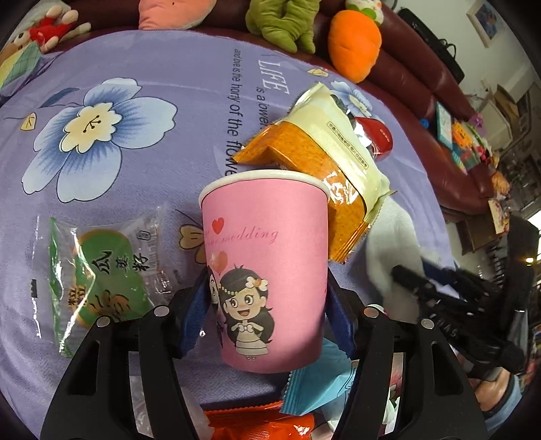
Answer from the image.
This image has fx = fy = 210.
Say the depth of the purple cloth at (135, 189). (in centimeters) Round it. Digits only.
13

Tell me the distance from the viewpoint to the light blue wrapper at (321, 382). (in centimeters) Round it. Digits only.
8

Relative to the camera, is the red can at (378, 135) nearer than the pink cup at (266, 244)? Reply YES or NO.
NO

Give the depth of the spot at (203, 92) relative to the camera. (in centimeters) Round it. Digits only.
19

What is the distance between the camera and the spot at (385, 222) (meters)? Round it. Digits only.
0.20

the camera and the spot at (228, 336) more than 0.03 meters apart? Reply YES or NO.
YES

